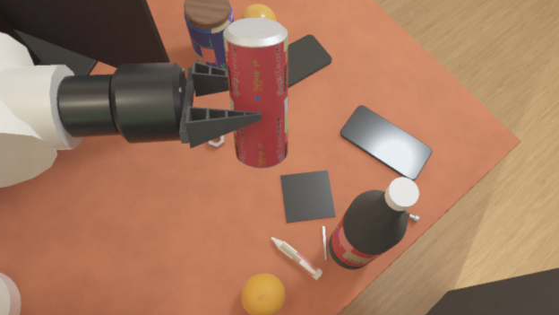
Operator: The tile at 307,196: how much farther than the bottle at 373,224?
Robot: 24.1 centimetres
Operator: Can you tell how far the can at 259,89 is from the camera?
Robot: 36.4 centimetres
Operator: Would you say the point at 316,64 is behind the point at 400,9, depth-wise, from the camera's view? Yes or no?
Robot: No
Operator: distance camera the point at 253,13
Robot: 77.7 centimetres
Operator: Can you tell how far the point at 197,20 is from the camera?
Robot: 67.8 centimetres
Operator: Would you say the point at 167,140 sits under 20 centimetres away from the camera? Yes or no?
Robot: No
Operator: Measure the straight-line distance from the point at 167,140 to the point at 400,9.
Robot: 188.7 centimetres
Operator: What's the camera depth reading for the point at 88,78?
Robot: 37.5 centimetres
